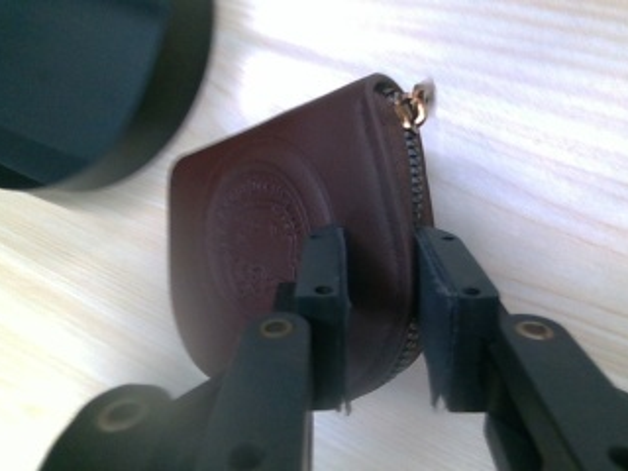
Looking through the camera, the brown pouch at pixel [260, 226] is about 5.5 inches away.
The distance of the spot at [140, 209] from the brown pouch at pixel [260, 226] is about 3.4 inches.
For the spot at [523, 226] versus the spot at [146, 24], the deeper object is the spot at [146, 24].
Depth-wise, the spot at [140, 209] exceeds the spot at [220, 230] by 1.8 inches.
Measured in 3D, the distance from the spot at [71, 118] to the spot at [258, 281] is 5.3 inches.
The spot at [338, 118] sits 4.4 inches from the camera.
